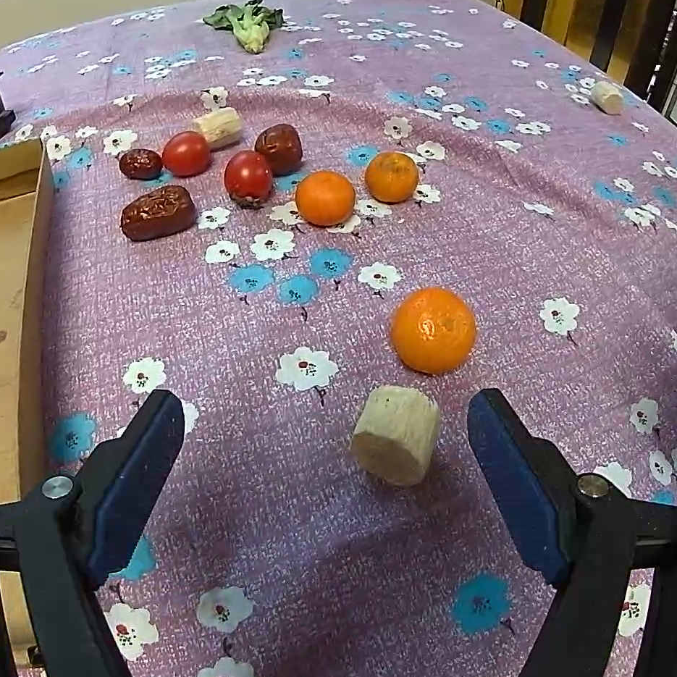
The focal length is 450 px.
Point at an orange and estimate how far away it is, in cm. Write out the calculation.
Pixel: (433, 325)
Opposite edges: (402, 362), (462, 301)
Size in the image = √((462 - 402)² + (362 - 301)²) = 86 px
True size ≈ 3.6 cm
Distance from the camera = focal length × true size / size in the image = 450 × 3.6 / 86 = 18.8 cm
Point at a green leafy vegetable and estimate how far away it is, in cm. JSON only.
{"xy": [252, 21], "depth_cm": 46.8}
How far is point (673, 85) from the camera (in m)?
1.696
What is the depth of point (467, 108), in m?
0.368
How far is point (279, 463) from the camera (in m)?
0.161
